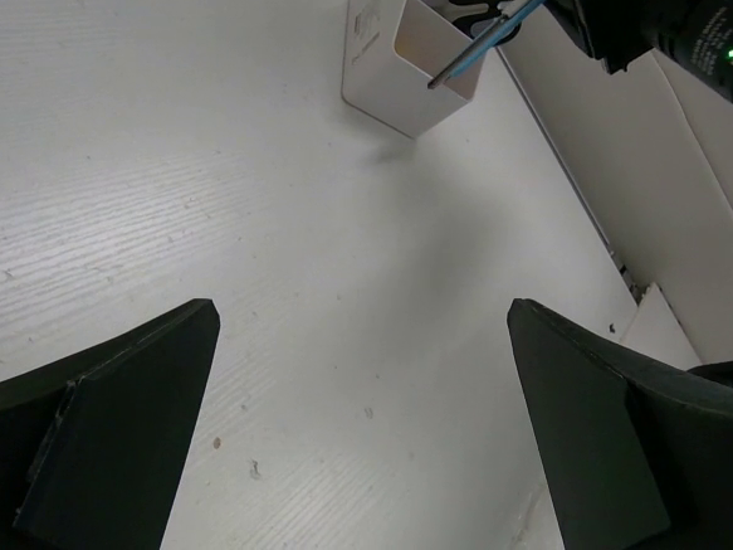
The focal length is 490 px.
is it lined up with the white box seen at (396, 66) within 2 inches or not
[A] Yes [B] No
[B] No
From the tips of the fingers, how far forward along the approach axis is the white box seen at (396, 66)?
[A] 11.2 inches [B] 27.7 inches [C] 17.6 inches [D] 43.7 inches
[A] 11.2 inches
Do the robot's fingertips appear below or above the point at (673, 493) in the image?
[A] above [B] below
[A] above
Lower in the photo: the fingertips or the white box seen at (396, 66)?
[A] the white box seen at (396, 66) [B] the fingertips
[B] the fingertips
